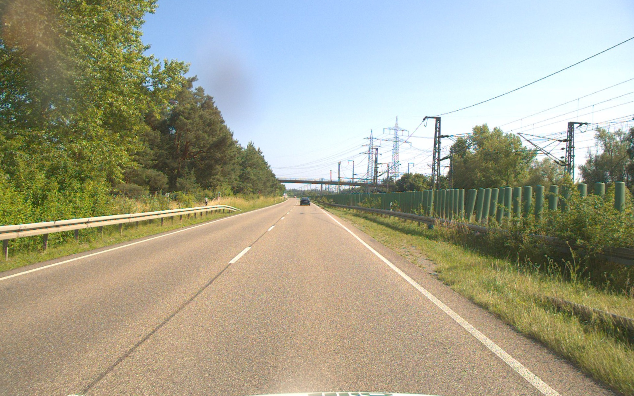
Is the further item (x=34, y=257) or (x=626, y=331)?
(x=34, y=257)

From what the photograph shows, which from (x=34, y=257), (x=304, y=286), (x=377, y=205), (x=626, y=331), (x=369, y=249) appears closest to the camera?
(x=626, y=331)

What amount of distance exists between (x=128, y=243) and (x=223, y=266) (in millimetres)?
6729

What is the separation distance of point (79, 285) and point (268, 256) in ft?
18.0

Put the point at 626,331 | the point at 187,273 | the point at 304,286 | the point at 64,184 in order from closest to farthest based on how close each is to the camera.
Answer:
the point at 626,331 → the point at 304,286 → the point at 187,273 → the point at 64,184

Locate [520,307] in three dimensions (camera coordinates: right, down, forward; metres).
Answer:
(2.62, 1.42, 7.05)

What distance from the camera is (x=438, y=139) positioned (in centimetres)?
5209

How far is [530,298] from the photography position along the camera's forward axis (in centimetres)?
739

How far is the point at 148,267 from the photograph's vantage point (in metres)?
11.3

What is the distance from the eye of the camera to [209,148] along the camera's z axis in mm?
72231

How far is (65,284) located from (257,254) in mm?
5704

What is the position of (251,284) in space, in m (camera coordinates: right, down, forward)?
(-1.22, 1.48, 9.20)

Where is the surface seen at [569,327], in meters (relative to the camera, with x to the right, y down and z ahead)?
(2.67, 1.37, 5.77)

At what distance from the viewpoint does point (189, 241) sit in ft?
59.7

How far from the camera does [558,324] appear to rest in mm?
6060

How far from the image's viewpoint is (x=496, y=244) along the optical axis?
14654mm

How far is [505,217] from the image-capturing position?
14.8 meters

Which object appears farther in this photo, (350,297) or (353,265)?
(353,265)

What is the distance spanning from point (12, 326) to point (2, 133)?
15.6 metres

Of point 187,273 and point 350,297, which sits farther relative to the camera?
point 187,273

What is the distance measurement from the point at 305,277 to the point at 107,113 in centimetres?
2542

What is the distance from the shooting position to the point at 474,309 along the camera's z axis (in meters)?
7.42

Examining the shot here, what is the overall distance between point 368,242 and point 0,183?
11437mm
